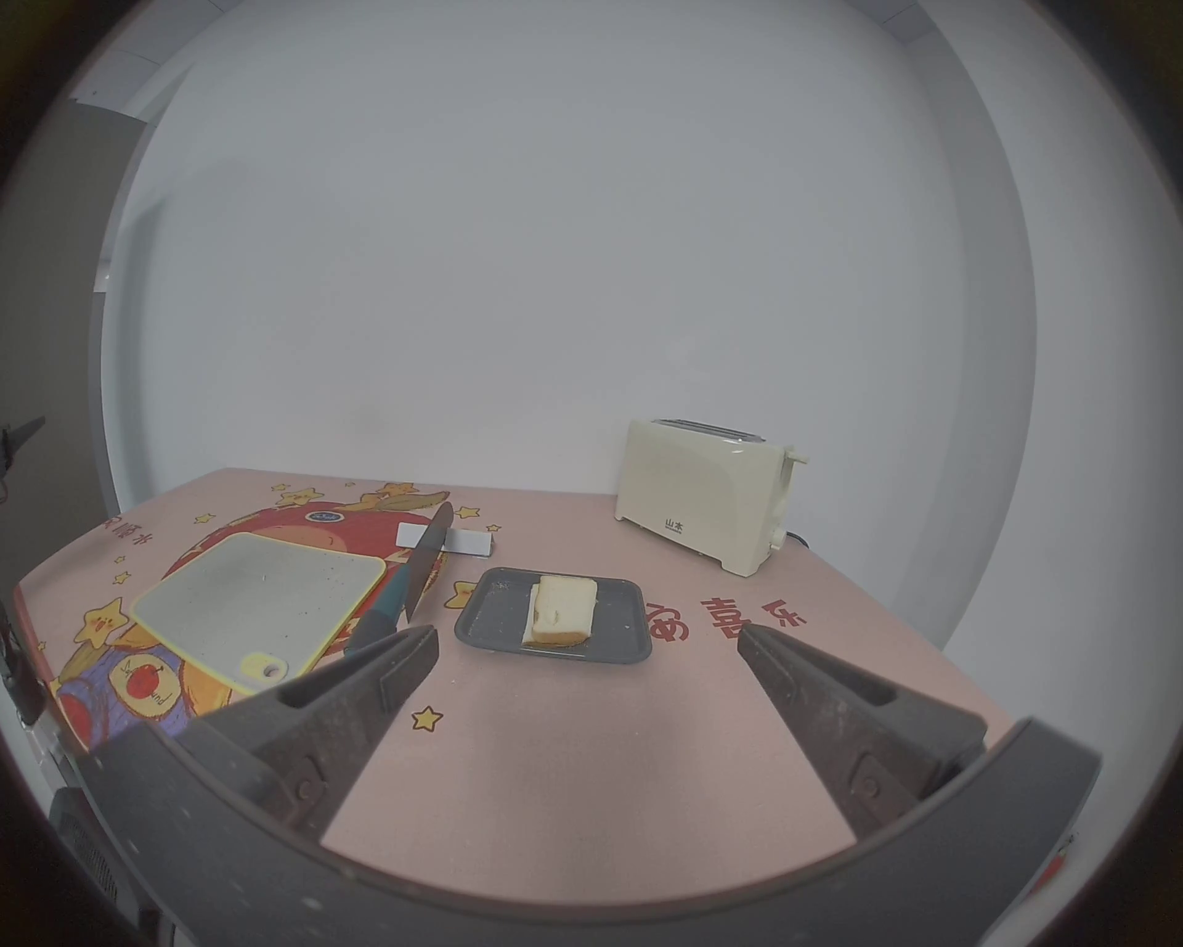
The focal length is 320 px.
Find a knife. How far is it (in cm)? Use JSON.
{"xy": [404, 590], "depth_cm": 20.4}
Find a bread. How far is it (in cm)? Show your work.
Location: (561, 600)
Edge pixels: (529, 607), (592, 617)
Size in the image = √((592 − 529)² + (617 − 607)²) = 64 px
Real size ≈ 5.3 cm
Distance = focal length × real size ÷ size in the image = 320 × 5.3 ÷ 64 = 26.5 cm
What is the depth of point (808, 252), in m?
0.532
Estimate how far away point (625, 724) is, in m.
0.176
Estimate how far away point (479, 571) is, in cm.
33.4
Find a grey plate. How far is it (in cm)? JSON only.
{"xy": [490, 623], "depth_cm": 25.6}
